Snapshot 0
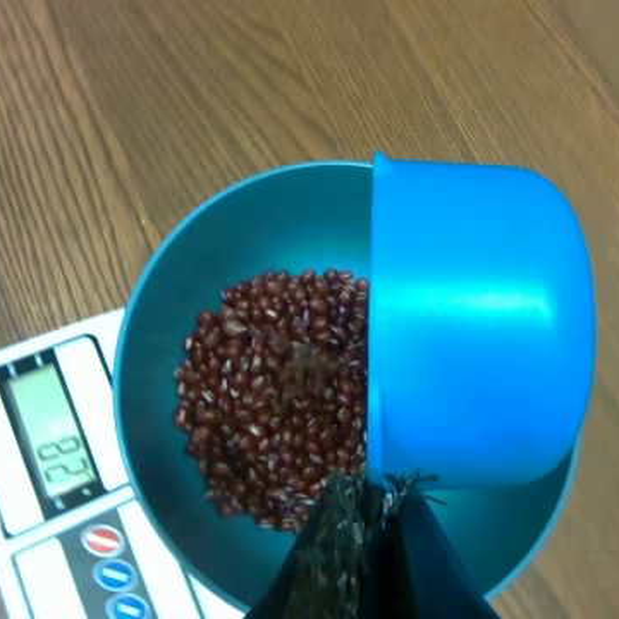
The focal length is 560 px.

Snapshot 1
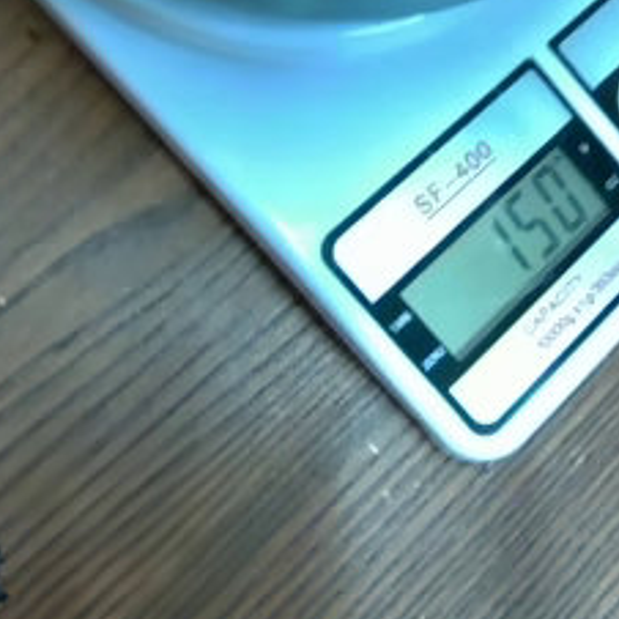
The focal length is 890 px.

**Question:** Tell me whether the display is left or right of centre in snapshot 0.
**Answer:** left

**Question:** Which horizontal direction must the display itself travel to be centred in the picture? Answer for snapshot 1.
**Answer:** left

